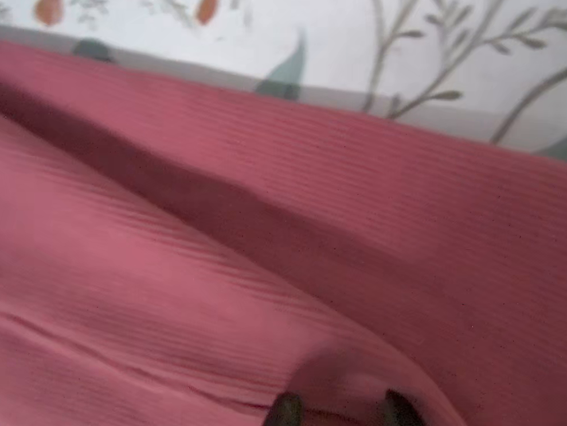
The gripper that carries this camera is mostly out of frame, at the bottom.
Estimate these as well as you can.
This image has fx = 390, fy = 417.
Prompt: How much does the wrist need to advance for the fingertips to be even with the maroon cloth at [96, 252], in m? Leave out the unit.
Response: 0.028

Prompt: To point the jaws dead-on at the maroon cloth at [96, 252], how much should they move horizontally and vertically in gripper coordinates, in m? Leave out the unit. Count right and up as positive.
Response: (-0.070, 0.027)

